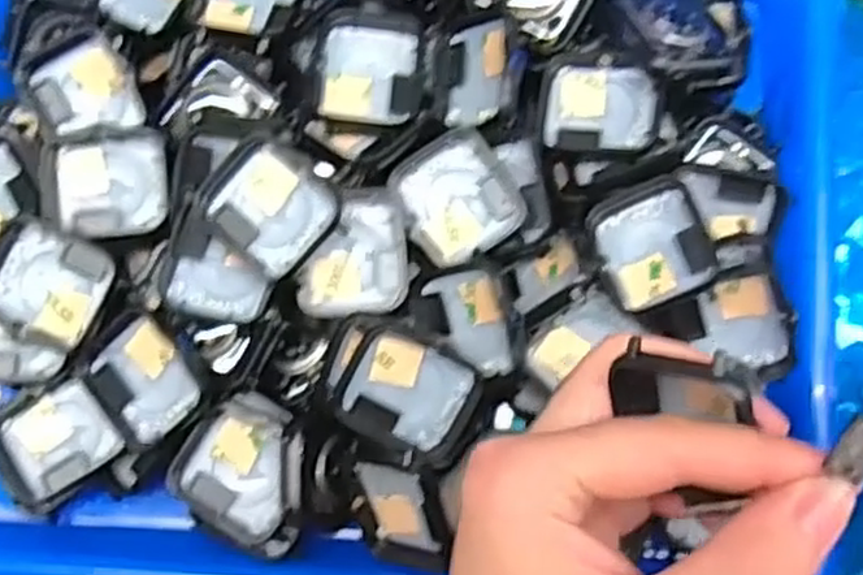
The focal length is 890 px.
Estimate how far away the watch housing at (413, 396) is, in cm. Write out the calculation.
Edge pixels: (332, 355), (475, 426)
Physical span ≈ 5.3 cm
Apparent span = √((475 − 332)² + (426 − 355)²) = 160 px
Distance from the camera = focal length × physical span / apparent span = 890 × 5.3 / 160 = 29.5 cm
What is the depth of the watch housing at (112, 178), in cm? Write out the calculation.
Edge pixels: (39, 184), (169, 184)
Physical span ≈ 4.6 cm
Apparent span = 169 − 39 = 130 px
Distance from the camera = focal length × physical span / apparent span = 890 × 4.6 / 130 = 31.5 cm
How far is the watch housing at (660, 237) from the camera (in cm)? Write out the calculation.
Edge pixels: (628, 191), (673, 301)
Physical span ≈ 4.0 cm
Apparent span = √((673 − 628)² + (301 − 191)²) = 119 px
Distance from the camera = focal length × physical span / apparent span = 890 × 4.0 / 119 = 29.9 cm
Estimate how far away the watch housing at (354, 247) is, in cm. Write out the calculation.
Edge pixels: (352, 190), (352, 316)
Physical span ≈ 4.3 cm
Apparent span = 316 − 190 = 126 px
Distance from the camera = focal length × physical span / apparent span = 890 × 4.3 / 126 = 30.4 cm
